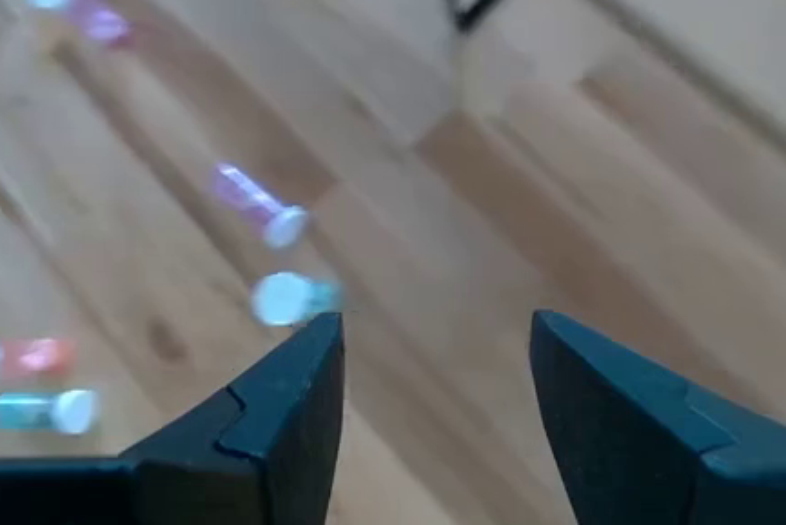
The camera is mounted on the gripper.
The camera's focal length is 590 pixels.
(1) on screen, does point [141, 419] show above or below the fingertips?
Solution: below
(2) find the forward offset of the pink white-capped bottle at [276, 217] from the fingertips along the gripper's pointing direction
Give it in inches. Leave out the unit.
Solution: 10.0
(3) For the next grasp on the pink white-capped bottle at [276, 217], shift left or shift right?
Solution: left
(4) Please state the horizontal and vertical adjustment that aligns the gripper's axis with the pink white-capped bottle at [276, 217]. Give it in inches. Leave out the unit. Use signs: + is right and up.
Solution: -3.3, -2.5
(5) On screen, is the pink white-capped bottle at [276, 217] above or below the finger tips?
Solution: above
